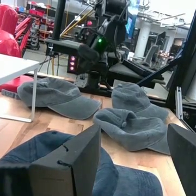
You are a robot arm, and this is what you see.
Query: What's the approach-axis offset to the blue cap near (105, 171) from the fingertips? A rough figure will do.
Result: The along-axis distance from the fingertips to the blue cap near (105, 171) works out to 122 mm.
Query: Sideways, where's the blue cap near (105, 171) compared to the fingertips? A rough figure will do.
Result: For the fingers to line up with the blue cap near (105, 171), the hand should shift 30 mm to the left.
